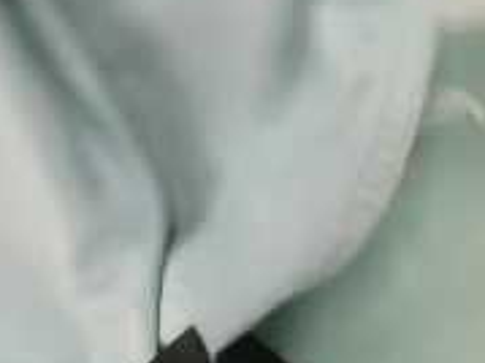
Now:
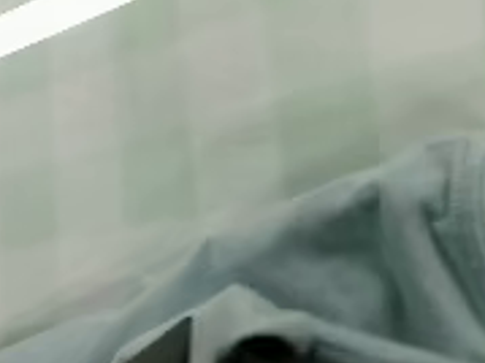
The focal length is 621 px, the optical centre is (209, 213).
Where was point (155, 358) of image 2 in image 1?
on the gripper
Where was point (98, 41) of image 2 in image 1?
out of view
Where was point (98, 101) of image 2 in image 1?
out of view
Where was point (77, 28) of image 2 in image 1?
out of view
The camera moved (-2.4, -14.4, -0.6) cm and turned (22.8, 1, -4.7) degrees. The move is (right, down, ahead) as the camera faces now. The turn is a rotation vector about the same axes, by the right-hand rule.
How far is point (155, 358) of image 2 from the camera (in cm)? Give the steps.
In image 1: it moves with the camera, so can't triangulate
Depth ≈ 15.8 cm
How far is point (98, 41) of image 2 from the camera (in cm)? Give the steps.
In image 1: out of view, so can't triangulate
Depth ≈ 29.3 cm
